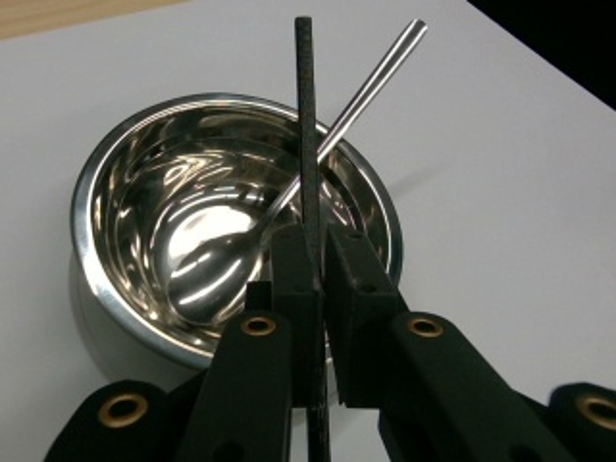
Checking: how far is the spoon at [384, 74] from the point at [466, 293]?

Measured point to point, the spoon at [384, 74] and the point at [466, 293] are 0.134 m apart.

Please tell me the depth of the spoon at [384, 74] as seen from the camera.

The photo places the spoon at [384, 74] at a depth of 0.211 m.

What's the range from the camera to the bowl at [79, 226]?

The distance from the camera to the bowl at [79, 226] is 0.145 m.

